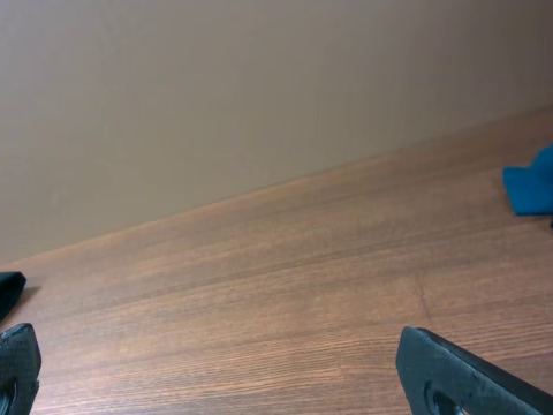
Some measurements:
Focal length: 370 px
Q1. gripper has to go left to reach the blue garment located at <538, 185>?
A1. No

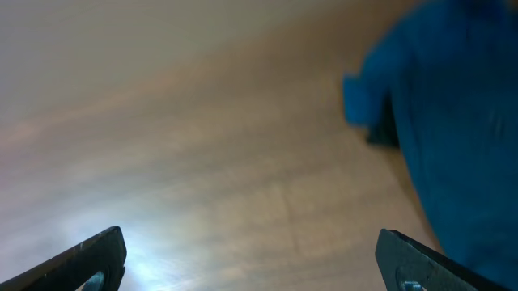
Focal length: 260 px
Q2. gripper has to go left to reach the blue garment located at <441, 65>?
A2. No

